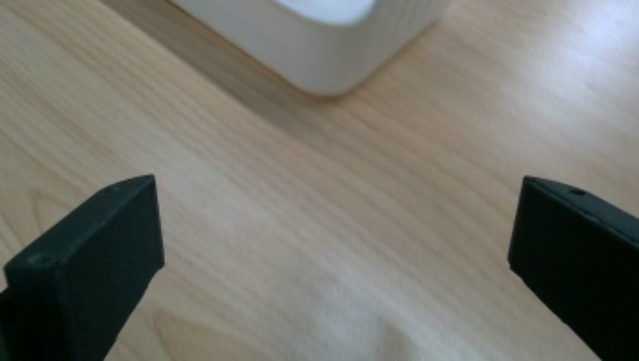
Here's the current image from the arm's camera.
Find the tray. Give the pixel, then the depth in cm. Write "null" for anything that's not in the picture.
(342, 40), 15.2 centimeters

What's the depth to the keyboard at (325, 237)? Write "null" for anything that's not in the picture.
null

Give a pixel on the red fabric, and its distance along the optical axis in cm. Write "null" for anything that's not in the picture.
null

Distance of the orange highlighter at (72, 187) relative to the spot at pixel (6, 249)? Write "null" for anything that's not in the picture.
null

